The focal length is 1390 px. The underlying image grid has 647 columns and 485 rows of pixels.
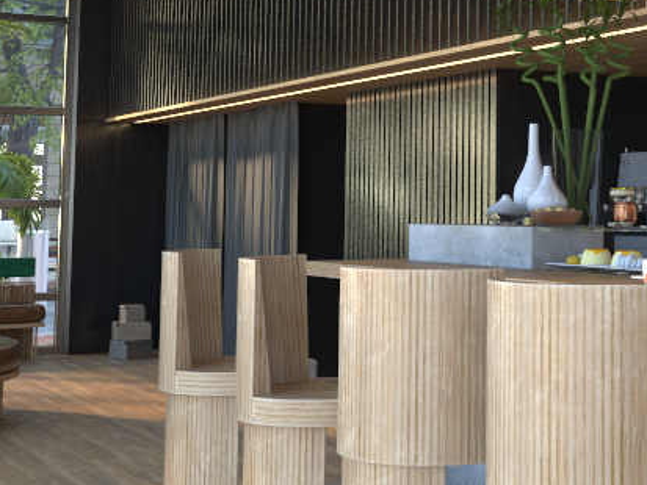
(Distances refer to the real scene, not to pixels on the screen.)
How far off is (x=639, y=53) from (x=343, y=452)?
3.62 m

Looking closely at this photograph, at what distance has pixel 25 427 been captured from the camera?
28.7ft

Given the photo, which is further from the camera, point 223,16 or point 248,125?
point 248,125

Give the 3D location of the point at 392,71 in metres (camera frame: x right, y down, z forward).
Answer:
(0.37, -0.95, 7.77)

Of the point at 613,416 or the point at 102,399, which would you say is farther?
the point at 102,399

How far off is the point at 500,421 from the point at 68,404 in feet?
23.2

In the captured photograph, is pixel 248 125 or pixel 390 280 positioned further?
pixel 248 125

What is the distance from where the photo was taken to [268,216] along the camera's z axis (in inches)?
413

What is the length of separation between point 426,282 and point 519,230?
1.64m

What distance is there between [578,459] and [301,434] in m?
1.58

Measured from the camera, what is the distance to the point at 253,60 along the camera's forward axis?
31.4ft

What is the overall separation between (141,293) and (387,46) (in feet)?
19.7

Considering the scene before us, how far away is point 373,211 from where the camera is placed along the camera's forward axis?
898 cm

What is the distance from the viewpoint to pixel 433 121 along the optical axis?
820 centimetres

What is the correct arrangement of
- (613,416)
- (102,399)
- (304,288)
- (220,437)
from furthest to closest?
(102,399) → (220,437) → (304,288) → (613,416)

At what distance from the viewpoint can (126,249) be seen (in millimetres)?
13053

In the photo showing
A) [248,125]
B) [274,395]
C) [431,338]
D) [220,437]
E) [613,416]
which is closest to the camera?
[613,416]

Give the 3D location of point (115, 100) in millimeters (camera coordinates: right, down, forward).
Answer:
(-1807, -1270, 12842)

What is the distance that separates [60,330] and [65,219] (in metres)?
0.97

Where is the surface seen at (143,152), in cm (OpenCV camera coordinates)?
(-158, -83, 1307)

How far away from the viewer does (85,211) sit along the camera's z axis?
12.9m

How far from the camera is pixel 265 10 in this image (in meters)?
9.39

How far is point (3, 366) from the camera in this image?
8.58 metres
